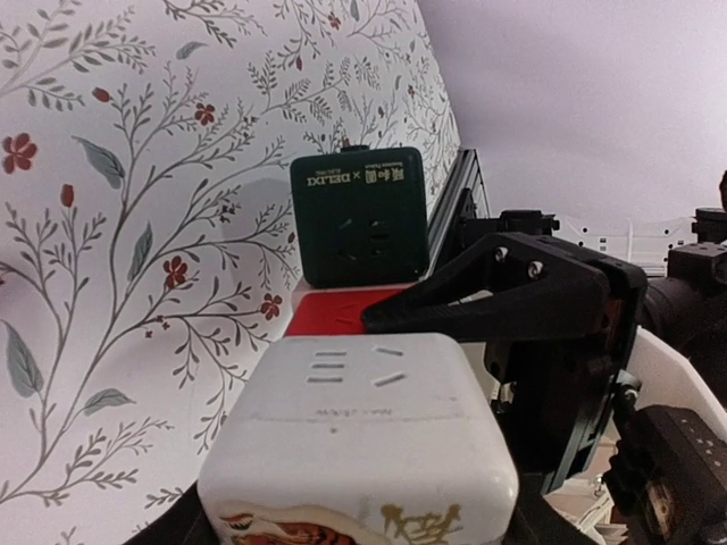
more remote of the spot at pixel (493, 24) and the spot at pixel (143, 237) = The spot at pixel (493, 24).
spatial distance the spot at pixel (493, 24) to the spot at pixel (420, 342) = 59.7 centimetres.
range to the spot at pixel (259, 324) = 23.0 centimetres.
